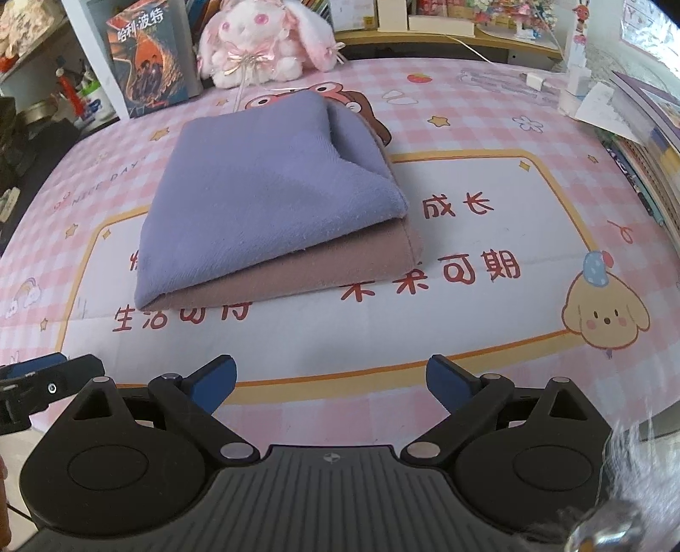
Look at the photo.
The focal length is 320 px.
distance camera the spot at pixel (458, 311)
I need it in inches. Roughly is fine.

7

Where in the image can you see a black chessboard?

no black chessboard in view

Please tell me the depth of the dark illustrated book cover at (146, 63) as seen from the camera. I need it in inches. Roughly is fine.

15

